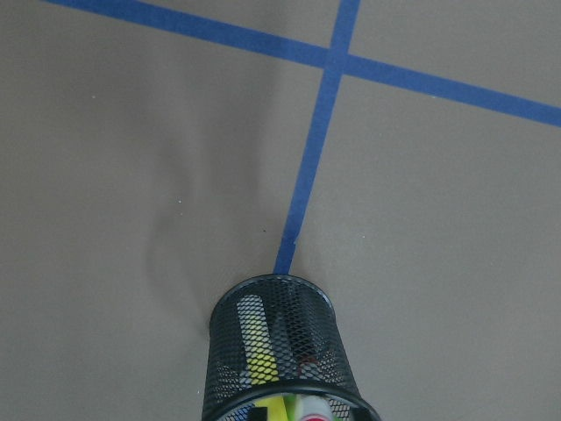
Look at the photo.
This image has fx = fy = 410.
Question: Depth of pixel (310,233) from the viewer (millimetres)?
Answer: Approximately 244 mm.

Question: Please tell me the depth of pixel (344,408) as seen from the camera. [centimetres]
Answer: Approximately 18.4 cm.

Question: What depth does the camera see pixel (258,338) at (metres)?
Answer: Approximately 0.206 m.

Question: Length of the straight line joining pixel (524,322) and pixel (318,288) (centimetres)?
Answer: Approximately 15.2 cm.

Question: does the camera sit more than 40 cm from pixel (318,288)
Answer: No.

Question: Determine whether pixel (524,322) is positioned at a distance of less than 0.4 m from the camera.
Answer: Yes.

